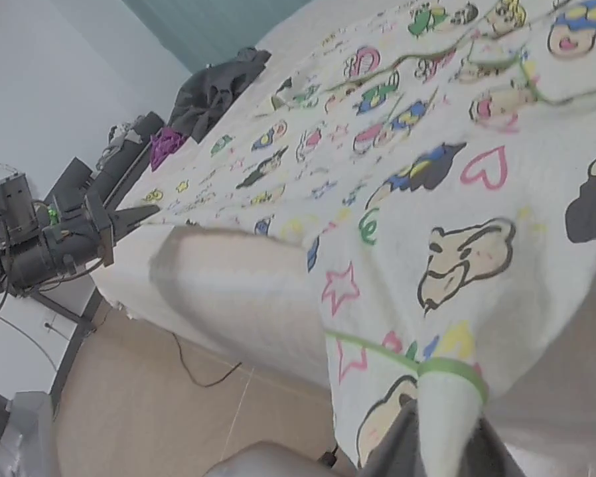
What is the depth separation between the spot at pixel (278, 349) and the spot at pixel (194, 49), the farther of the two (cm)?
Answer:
Estimated 217.4 cm.
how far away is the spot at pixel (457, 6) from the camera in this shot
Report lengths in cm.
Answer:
It's about 30.2 cm away.
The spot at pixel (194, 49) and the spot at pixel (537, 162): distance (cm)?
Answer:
I'd say 286.5 cm.
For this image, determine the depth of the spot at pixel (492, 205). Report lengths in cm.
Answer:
Maybe 10.2 cm.
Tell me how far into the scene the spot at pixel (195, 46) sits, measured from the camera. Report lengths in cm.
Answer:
Roughly 242.9 cm.
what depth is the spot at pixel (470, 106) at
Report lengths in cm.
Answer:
Estimated at 17.5 cm.
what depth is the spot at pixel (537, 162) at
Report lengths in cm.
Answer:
Estimated at 9.8 cm.
